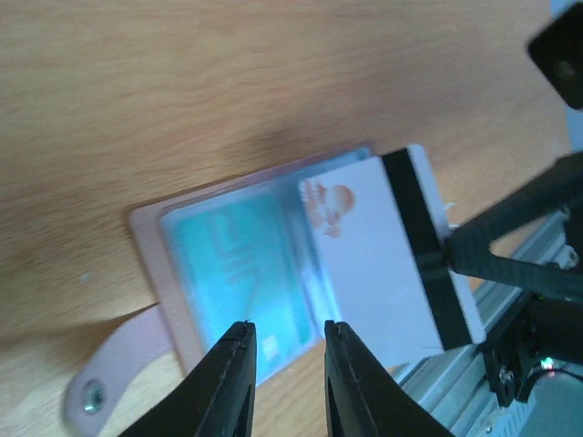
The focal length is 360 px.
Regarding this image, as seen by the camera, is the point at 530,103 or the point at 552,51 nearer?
the point at 552,51

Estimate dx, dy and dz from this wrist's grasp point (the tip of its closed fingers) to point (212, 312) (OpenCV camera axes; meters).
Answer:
(-0.035, 0.010, 0.067)

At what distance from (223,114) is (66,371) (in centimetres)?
12.9

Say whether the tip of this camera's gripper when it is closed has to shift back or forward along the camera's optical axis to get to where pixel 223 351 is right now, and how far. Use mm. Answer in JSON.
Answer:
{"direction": "back", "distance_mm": 20}

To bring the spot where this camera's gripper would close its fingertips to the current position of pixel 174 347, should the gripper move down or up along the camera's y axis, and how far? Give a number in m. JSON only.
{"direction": "down", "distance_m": 0.025}

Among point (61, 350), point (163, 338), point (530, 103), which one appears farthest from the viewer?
point (530, 103)

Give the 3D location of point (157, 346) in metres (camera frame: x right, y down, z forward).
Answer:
(-0.056, 0.056, 0.152)

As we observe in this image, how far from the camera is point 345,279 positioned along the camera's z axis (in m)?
0.150

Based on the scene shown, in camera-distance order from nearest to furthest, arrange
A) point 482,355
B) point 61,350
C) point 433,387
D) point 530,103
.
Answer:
point 61,350
point 433,387
point 482,355
point 530,103

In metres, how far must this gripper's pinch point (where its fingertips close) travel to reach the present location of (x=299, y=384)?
0.122

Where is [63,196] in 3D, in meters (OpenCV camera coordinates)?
(-0.086, -0.008, 0.136)

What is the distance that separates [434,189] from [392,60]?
0.515 feet

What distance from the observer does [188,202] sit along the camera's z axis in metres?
0.162

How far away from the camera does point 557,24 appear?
14.9 centimetres

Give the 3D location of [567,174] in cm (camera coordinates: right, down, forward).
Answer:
(10.2, -1.5, 12.8)

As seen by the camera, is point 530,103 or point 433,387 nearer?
point 433,387

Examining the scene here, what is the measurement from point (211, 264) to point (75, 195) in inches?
2.45

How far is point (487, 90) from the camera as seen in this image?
1.170 ft

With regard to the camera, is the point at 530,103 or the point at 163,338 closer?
the point at 163,338

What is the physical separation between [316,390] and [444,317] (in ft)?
0.328

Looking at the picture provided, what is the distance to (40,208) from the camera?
13.1 cm

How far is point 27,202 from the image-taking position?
129 millimetres

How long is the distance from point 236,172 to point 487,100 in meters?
0.301

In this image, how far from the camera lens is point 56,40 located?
0.448 feet

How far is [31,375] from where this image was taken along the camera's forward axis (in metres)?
0.128

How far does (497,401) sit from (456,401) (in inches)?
2.58

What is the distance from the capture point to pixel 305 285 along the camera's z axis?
195 mm
